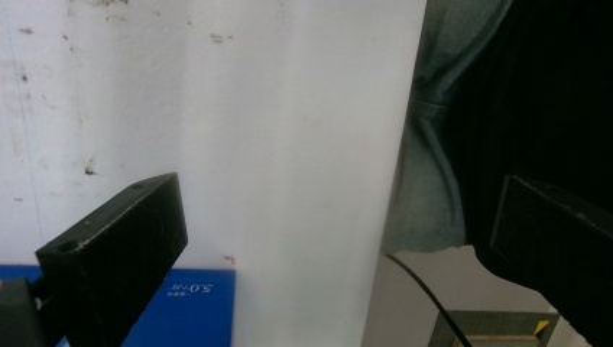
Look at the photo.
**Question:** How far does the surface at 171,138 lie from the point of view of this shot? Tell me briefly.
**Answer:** 25.0 centimeters.

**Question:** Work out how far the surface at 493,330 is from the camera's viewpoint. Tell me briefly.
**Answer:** Looks like 126.1 centimeters.

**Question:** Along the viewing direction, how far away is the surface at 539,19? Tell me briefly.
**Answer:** It's roughly 31.6 centimeters from the lens.

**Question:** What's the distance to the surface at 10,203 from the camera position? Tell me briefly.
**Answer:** Approximately 24.3 centimeters.

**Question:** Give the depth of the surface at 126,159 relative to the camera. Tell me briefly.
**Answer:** Depth: 24.9 centimeters.

